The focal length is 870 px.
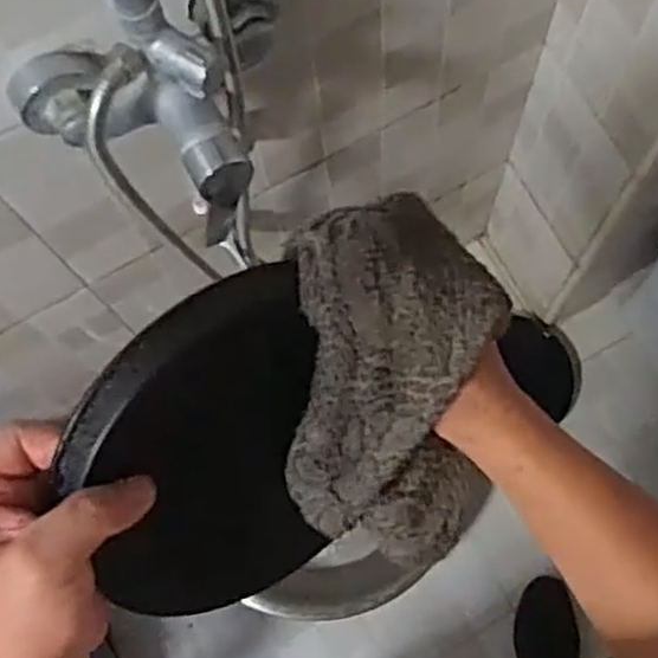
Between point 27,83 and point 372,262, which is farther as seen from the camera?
point 27,83

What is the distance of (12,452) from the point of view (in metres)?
0.42

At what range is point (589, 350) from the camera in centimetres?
148.9

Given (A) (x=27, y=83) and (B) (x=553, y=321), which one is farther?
(B) (x=553, y=321)

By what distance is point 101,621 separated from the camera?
1.431ft

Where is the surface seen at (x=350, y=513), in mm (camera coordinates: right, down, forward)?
(13, 105, 491)

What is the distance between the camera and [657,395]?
4.859 ft

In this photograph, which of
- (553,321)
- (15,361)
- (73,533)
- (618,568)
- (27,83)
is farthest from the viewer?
(553,321)

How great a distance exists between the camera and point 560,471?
45.1 centimetres

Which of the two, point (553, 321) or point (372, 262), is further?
point (553, 321)

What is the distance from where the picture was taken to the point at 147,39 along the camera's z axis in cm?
60.0

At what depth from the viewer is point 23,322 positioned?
99.5 centimetres

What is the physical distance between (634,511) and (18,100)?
51.5 centimetres

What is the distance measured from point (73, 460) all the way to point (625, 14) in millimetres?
734

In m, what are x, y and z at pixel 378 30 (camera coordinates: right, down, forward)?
(0.047, -0.274, 0.821)

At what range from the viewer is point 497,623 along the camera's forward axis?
1372 mm

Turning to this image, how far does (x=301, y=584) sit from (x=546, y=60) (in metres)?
0.79

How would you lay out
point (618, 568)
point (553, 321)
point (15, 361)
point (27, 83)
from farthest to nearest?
point (553, 321) → point (15, 361) → point (27, 83) → point (618, 568)

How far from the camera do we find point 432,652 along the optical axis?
4.549 ft

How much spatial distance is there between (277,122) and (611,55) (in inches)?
14.81

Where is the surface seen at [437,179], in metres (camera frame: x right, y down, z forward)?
(0.158, -0.215, 1.271)

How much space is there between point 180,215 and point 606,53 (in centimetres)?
50.0

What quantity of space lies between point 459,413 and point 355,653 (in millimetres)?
1052
